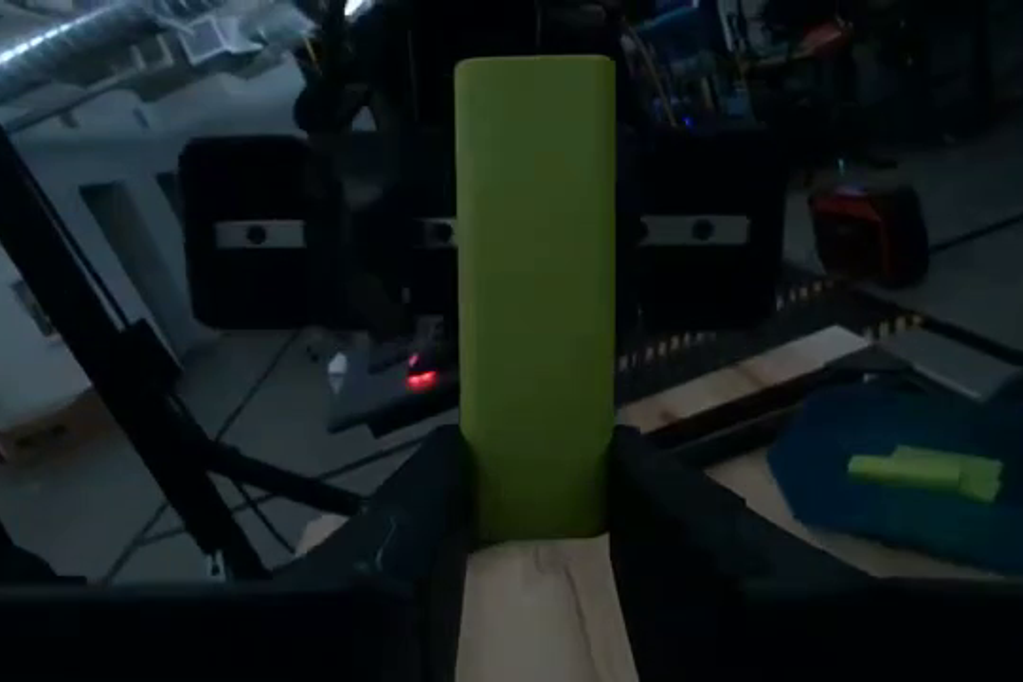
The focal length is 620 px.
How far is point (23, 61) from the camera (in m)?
3.84
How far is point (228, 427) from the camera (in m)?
4.12
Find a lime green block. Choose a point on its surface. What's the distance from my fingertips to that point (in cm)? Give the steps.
Where the fingertips would meet: at (538, 449), depth ~ 10.9 cm
Lime green block: at (535, 101), depth ~ 9.1 cm
Ahead = object depth - fingertip depth = 9.1 - 10.9 = -1.8 cm
Right of the fingertips ~ -0.2 cm
Down from the fingertips ~ -5.4 cm
Distance = sqrt(ahead**2 + right**2 + down**2) = sqrt((-1.8)**2 + (-0.2)**2 + (-5.4)**2) = 5.7 cm
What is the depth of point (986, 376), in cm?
190.3
